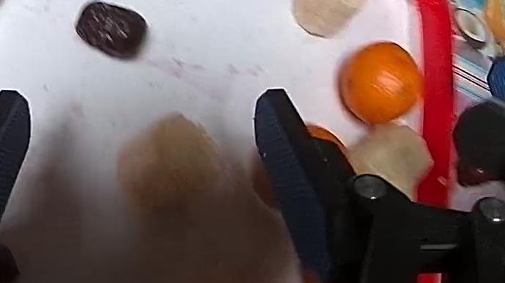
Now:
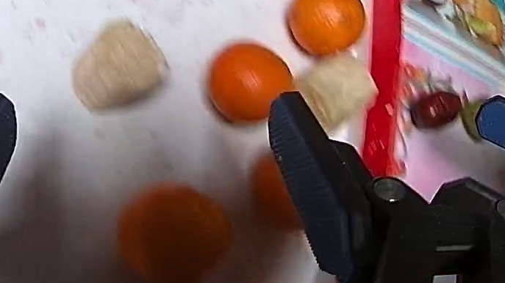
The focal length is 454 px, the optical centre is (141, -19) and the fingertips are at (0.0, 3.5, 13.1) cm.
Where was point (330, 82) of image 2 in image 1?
[384, 154]
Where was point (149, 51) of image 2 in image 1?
[200, 144]
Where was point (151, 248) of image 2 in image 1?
out of view
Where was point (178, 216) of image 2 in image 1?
out of view
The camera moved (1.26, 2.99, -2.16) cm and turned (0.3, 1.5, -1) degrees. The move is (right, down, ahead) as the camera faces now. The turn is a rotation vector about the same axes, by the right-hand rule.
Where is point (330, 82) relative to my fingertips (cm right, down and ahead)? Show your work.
In image 1: (384, 154)
Lens distortion: too large to triangulate
Estimated depth ≈ 16.4 cm
Right of the camera ≈ 7.4 cm
Down from the camera ≈ 4.0 cm
Offset = (right, down, depth) − fingertips = (7.4, 4.0, 16.4) − (0.0, 3.5, 13.1) = (7.4, 0.5, 3.3) cm
Would the fingertips close on that exact spot? no
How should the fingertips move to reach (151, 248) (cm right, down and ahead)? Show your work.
In image 1: out of view, so can't triangulate
Estimated depth ≈ 11.4 cm
Right of the camera ≈ 0.3 cm
Down from the camera ≈ 7.7 cm
Offset = (right, down, depth) − fingertips = (0.3, 7.7, 11.4) − (0.0, 3.5, 13.1) = (0.3, 4.2, -1.7) cm
Would the fingertips close on that exact spot? no
